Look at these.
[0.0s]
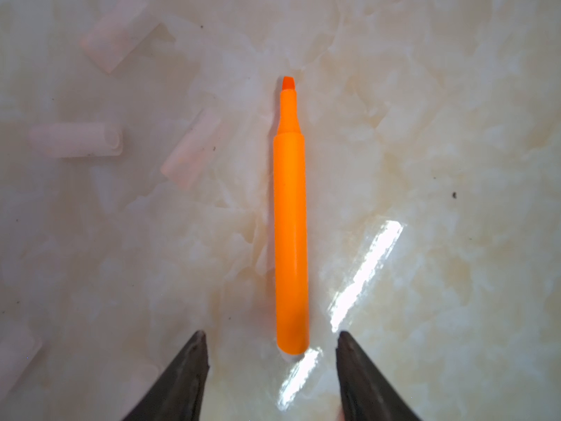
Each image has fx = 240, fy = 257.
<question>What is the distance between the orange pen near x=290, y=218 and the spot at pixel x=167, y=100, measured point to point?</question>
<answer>~3.3 inches</answer>
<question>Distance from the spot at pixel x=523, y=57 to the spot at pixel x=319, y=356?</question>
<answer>~6.9 inches</answer>
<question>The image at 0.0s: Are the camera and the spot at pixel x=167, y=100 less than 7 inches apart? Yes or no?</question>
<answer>Yes</answer>
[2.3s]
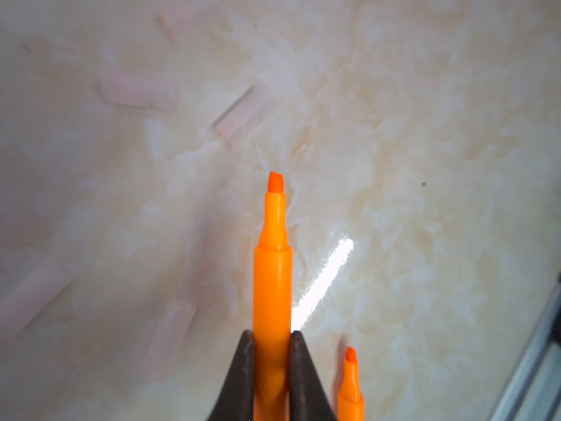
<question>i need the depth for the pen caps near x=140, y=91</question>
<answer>~5.3 inches</answer>
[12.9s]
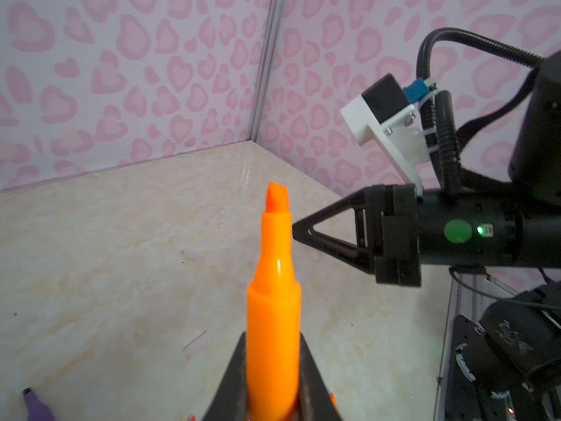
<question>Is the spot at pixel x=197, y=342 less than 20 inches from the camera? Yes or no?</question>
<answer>Yes</answer>
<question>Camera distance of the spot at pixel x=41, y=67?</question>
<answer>~15.2 inches</answer>
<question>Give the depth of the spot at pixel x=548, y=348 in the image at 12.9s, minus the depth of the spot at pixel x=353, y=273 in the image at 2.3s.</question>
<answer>4.8 inches</answer>
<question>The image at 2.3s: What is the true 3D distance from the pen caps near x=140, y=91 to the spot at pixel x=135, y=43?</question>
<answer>~1.1 inches</answer>
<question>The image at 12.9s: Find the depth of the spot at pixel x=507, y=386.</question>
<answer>~13.1 inches</answer>
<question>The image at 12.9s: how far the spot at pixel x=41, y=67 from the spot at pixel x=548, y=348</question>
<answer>~32.1 inches</answer>
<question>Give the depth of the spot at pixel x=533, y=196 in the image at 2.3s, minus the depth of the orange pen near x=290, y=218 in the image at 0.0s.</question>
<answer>3.5 inches</answer>
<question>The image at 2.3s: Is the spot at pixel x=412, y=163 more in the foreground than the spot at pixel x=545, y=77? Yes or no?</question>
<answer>Yes</answer>
